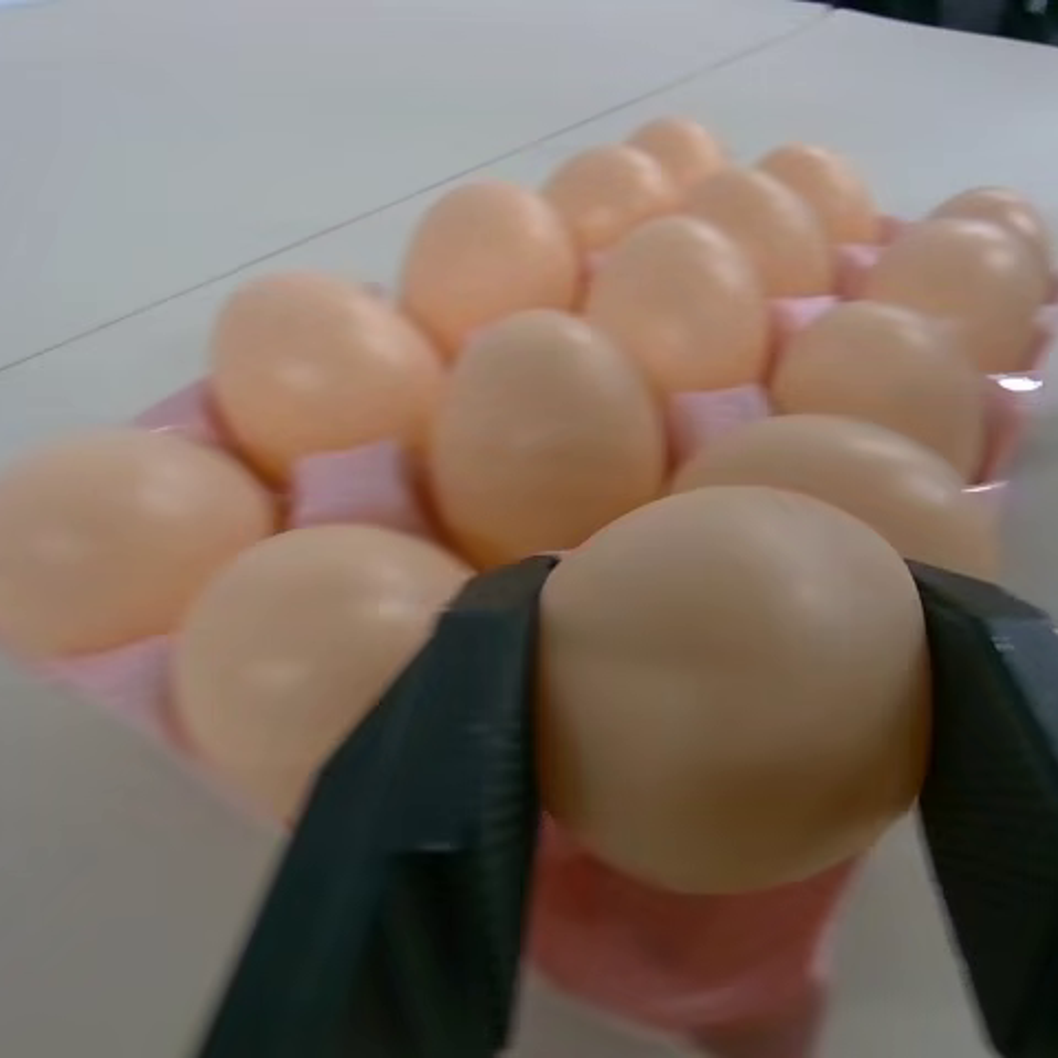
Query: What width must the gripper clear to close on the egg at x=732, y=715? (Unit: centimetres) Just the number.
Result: 3.6
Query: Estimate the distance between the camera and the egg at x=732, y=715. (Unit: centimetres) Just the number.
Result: 7.6
